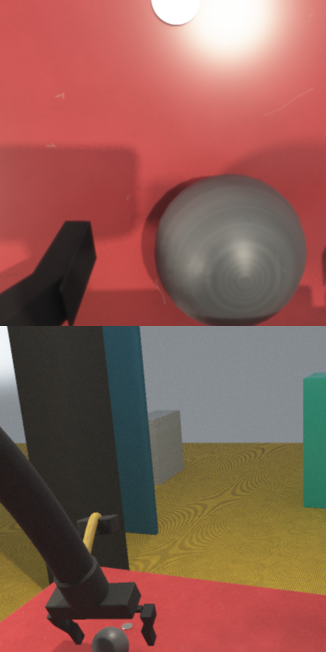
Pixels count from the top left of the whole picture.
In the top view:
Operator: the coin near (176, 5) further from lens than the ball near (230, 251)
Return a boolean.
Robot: True
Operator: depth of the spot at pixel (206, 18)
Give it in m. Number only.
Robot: 0.166
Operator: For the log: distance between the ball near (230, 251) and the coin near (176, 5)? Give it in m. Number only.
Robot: 0.094
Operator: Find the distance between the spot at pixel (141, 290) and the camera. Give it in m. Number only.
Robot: 0.183
